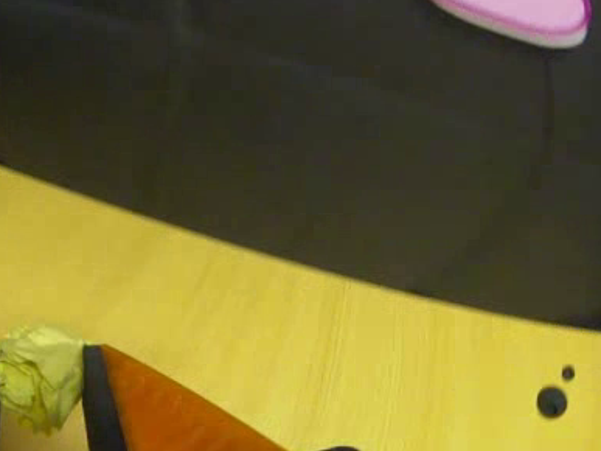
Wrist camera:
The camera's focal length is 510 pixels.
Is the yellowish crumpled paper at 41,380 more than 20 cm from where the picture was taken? Nope
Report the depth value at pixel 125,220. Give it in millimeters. 491
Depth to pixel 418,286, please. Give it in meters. 0.527
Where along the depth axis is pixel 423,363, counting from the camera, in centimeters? 47.8
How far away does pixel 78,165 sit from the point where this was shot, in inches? 18.0
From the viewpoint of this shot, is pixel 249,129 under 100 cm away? Yep
